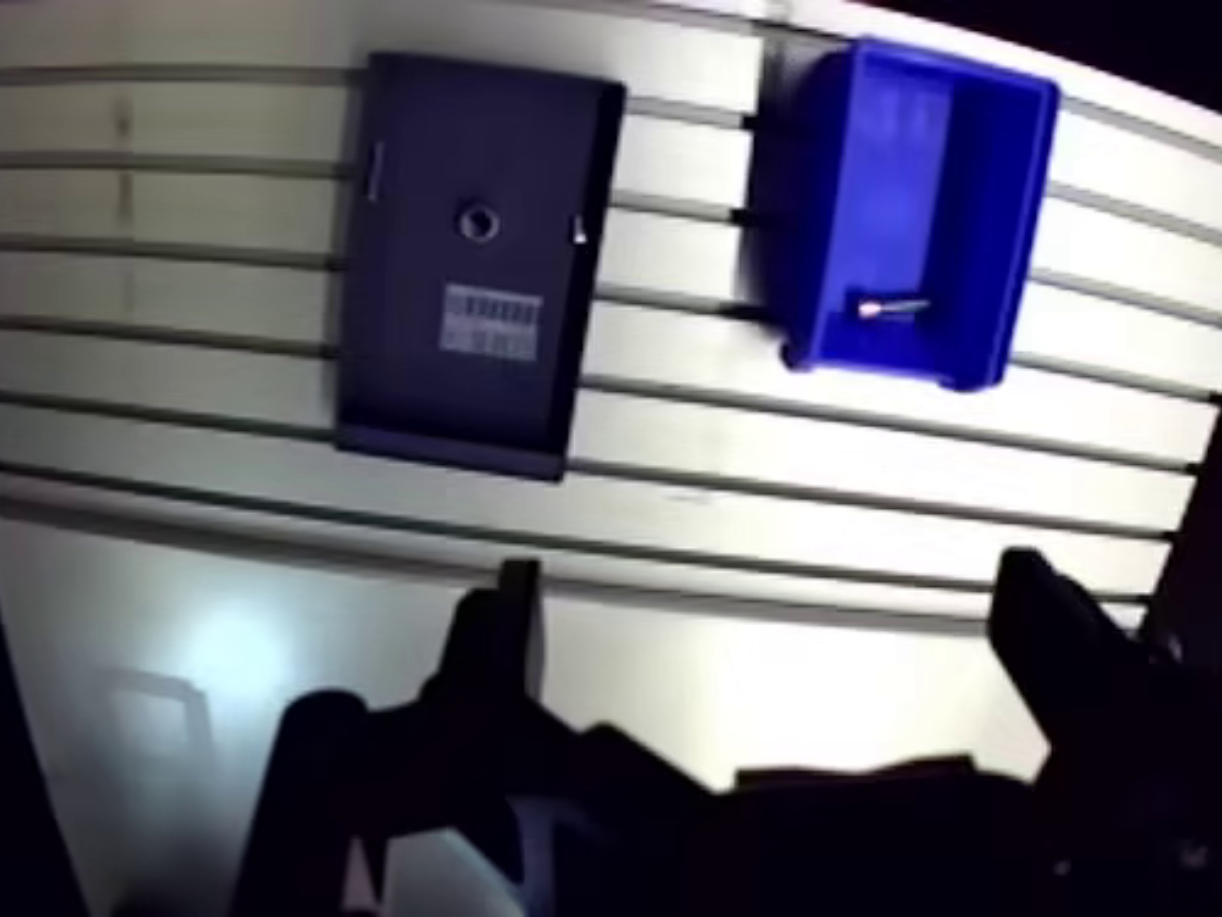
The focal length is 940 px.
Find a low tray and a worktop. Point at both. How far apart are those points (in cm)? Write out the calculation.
Low tray: pixel (474, 254), depth ≈ 47.0 cm
Worktop: pixel (798, 488), depth ≈ 53.5 cm
Gap across the image ≈ 21.6 cm
Depth gap = 53.5 - 47.0 = 6.5 cm
Distance = sqrt(gap across the image^2 + depth gap^2) = sqrt(21.6^2 + 6.5^2) = 22.6 cm
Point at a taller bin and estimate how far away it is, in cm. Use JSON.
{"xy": [911, 206], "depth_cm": 46.3}
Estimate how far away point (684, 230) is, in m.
0.470
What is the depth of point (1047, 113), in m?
0.378
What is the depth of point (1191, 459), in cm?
52.3
